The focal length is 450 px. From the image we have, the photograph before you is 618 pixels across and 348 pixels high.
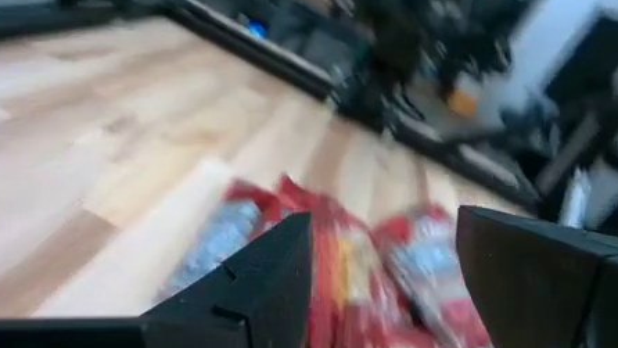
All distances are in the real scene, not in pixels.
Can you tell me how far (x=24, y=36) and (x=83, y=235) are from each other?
0.305 m

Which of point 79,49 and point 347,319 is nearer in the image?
point 347,319

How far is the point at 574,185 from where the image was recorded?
2.470 feet

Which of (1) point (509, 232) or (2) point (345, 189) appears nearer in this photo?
(1) point (509, 232)

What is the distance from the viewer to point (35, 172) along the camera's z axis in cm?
34.9

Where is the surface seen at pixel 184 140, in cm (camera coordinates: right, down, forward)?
(-12.7, -3.5, 47.2)

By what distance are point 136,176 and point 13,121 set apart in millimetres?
108

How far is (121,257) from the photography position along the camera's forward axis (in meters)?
0.319

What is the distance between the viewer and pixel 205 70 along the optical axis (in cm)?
65.7

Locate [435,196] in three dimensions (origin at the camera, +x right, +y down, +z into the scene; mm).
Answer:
(185, 32, 645)

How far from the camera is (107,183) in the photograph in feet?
1.217

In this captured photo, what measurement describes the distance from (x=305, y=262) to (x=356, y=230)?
0.962 feet

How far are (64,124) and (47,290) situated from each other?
0.185 metres

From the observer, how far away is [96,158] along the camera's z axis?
390 millimetres

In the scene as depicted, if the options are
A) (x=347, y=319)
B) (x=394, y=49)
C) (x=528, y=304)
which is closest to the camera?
(x=528, y=304)

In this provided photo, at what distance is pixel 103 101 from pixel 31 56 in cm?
9.3

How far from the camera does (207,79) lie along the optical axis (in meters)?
0.630

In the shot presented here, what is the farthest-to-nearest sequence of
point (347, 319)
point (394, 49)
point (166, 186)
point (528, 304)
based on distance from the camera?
point (394, 49) → point (166, 186) → point (347, 319) → point (528, 304)

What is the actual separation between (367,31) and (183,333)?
1.976 feet

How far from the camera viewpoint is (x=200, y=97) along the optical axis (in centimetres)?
57.1

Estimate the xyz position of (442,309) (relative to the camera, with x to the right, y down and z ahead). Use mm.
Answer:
(111, 112, 368)

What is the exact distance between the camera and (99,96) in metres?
0.471

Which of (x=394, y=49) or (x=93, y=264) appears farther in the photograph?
(x=394, y=49)
